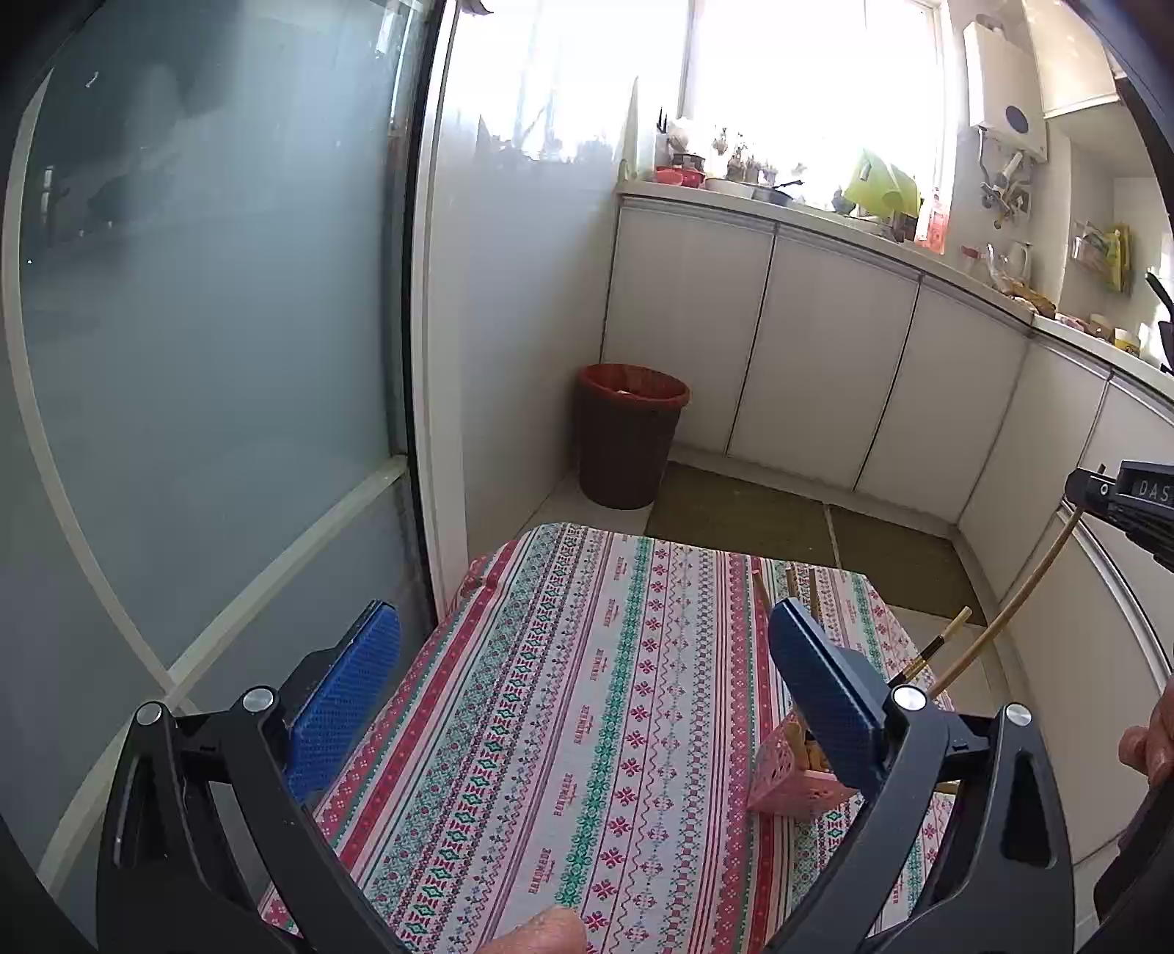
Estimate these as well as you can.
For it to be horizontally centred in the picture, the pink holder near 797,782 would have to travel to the left.
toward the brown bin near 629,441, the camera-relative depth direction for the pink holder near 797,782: farther
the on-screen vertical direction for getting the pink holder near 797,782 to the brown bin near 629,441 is up
